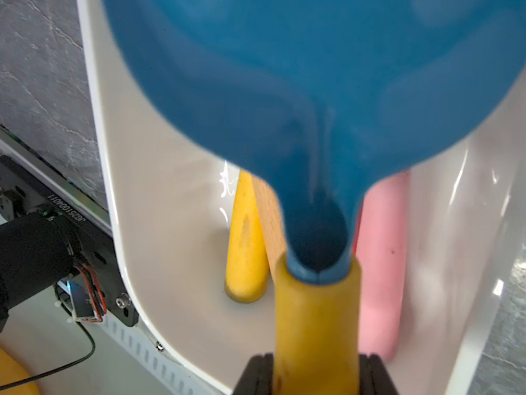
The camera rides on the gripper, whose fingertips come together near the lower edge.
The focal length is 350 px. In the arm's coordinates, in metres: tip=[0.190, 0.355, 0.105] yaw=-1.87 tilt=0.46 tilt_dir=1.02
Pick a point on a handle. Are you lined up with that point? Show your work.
Handle: at (315, 362)
Where the gripper would land: (377, 258)
Error right in the picture ≈ 0.009 m, ignoring height (the point only appears left of the landing spot because of the viewpoint)
Error up in the picture ≈ 0.026 m, ignoring height (the point only appears below the landing spot because of the viewpoint)
Picture right, in the arm's axes = (cos(yaw), sin(yaw)) = (cos(-1.87), sin(-1.87)) = (-0.295, -0.956)
Picture up, in the arm's axes = (-sin(yaw), cos(yaw)) = (0.956, -0.295)
Move = error right · picture right + error up · picture up = 0.009 · (-0.295, -0.956) + 0.026 · (0.956, -0.295) = (0.022, -0.016) m
Goal = tip + move = (0.190, 0.355) + (0.022, -0.016) = (0.212, 0.339) m
Distance to move = √(0.022² + (-0.016)²) = 0.027 m
Lined up (within 0.02 m)? 0.027 ≥ 0.02, so no
